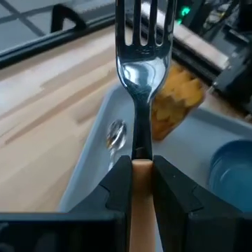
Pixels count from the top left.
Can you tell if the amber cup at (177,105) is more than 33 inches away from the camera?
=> Nope.
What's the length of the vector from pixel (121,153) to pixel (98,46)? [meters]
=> 0.294
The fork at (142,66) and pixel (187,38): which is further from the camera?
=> pixel (187,38)
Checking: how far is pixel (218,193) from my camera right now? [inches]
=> 15.1
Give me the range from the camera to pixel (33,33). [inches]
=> 73.7
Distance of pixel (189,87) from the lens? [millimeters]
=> 352
